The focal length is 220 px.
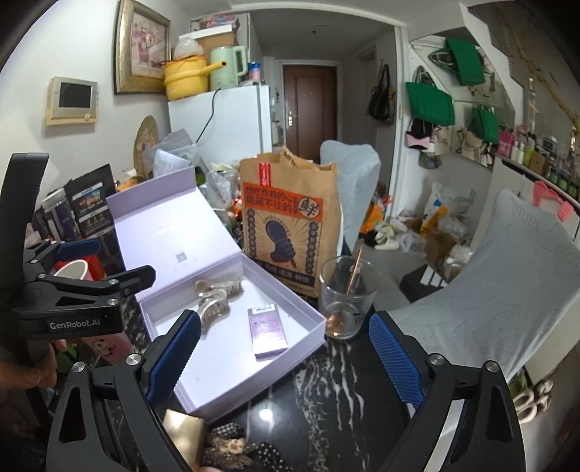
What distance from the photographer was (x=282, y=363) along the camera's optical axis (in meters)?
0.264

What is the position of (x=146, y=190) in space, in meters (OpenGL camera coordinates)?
(-0.312, 0.128, -0.421)

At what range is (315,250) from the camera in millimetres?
352

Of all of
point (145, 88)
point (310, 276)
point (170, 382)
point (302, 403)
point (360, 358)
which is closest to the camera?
point (170, 382)

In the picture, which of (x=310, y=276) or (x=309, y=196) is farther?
(x=310, y=276)

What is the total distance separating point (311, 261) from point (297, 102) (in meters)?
3.797

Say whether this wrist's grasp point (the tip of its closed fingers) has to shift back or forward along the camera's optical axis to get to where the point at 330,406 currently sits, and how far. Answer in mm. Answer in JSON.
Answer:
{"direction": "forward", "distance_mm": 108}

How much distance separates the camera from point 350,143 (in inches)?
119.46

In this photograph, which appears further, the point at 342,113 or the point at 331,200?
the point at 342,113

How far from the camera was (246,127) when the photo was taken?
0.942m

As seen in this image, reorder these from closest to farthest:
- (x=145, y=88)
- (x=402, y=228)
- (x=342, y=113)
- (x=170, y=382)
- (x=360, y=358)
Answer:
(x=170, y=382)
(x=360, y=358)
(x=145, y=88)
(x=402, y=228)
(x=342, y=113)

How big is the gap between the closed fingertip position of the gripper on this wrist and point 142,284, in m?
0.114

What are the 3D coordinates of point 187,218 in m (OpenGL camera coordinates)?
(-0.210, 0.064, -0.444)

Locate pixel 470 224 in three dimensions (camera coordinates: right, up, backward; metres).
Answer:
(1.682, 0.216, -1.507)

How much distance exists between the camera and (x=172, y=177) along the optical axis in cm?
45.0

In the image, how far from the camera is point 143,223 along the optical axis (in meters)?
0.408

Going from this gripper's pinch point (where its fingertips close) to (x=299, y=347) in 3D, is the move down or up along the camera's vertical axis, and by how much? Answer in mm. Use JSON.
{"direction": "down", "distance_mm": 95}

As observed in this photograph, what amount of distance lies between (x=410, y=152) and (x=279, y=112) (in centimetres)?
253.7

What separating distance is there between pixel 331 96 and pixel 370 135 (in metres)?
1.564

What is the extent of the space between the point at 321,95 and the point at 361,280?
3.905 meters

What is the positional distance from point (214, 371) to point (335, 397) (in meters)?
0.177

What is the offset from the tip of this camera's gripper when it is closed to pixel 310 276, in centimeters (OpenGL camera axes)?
(4.2, -1.2, -25.4)

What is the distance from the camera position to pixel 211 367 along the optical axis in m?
0.288

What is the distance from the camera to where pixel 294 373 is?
11.19 inches

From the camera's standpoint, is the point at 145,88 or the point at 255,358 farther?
the point at 145,88

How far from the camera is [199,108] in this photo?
2.820 feet

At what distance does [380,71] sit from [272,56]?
2.025 meters
